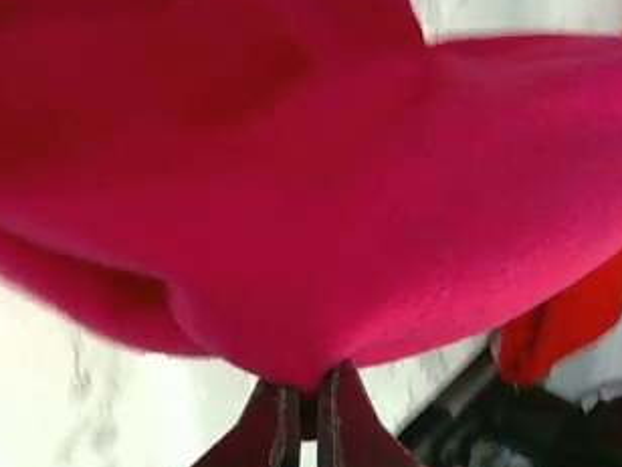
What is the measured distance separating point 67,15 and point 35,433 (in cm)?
14.8

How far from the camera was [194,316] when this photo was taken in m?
0.146

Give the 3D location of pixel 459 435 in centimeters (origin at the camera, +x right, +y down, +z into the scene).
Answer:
(11.6, 15.8, 61.1)

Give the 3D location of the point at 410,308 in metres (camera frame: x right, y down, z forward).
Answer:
(0.019, 0.015, 0.154)

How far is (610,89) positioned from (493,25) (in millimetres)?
222

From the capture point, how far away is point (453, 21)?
0.412 meters

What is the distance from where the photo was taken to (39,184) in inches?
8.08

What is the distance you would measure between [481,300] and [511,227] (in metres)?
0.022

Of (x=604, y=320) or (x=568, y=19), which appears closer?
(x=568, y=19)

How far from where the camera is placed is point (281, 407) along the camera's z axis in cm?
11.4

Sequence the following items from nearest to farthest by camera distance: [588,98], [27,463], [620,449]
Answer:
[588,98]
[27,463]
[620,449]

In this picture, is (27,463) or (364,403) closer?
(364,403)

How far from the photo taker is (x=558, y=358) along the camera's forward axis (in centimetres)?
60.9

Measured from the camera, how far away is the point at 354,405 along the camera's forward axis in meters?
0.115

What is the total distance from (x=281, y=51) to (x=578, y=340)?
0.427 meters

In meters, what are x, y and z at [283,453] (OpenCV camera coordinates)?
(-0.003, 0.027, 0.097)

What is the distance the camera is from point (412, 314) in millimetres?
154

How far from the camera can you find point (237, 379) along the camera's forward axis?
1.213 feet

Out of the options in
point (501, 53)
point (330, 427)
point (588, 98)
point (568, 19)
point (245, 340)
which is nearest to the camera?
point (330, 427)

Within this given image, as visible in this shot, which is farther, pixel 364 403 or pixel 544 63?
pixel 544 63

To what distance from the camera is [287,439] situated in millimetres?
103

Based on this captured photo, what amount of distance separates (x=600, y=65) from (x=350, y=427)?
0.181 meters
